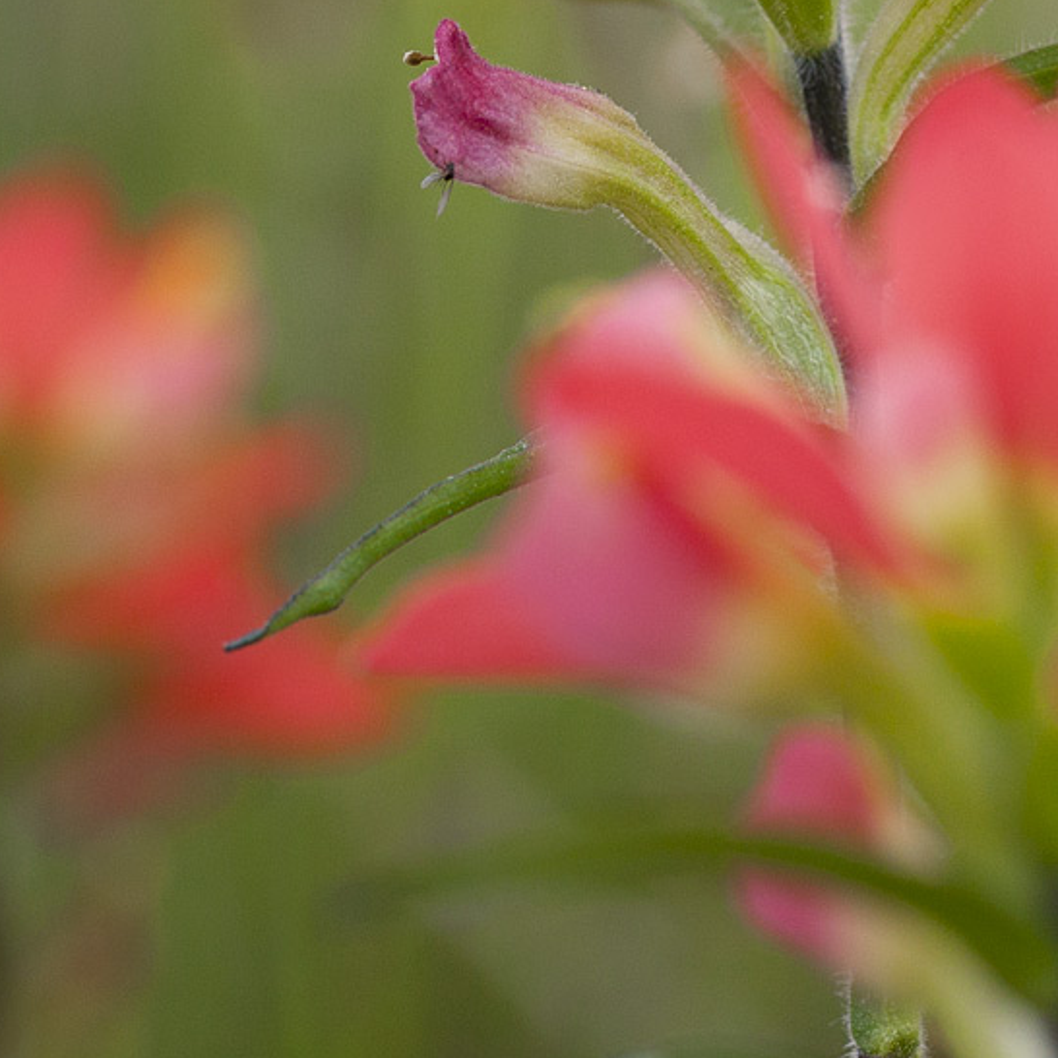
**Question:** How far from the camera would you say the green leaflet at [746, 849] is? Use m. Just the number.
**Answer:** 0.114

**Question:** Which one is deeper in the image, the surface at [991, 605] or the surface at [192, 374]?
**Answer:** surface at [192, 374]

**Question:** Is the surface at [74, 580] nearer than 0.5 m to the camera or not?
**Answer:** yes

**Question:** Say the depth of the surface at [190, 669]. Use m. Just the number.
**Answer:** 0.262

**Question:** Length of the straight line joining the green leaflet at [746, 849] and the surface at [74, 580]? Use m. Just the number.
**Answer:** 0.159

